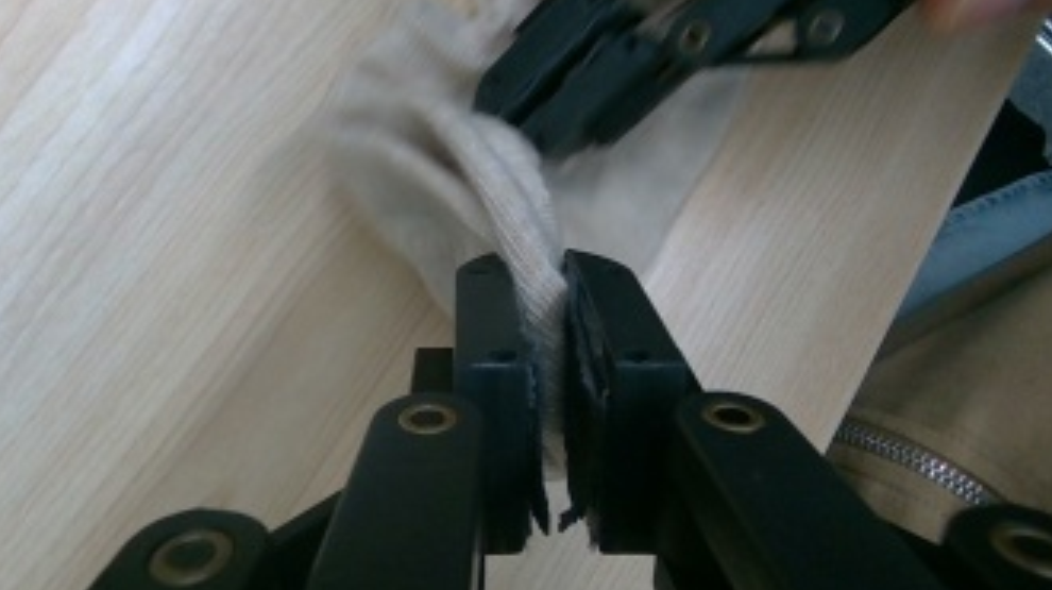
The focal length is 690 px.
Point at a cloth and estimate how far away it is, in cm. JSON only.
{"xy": [451, 186], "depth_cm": 12.9}
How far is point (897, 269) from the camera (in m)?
0.197
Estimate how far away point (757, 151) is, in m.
0.188
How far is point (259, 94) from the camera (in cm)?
15.9
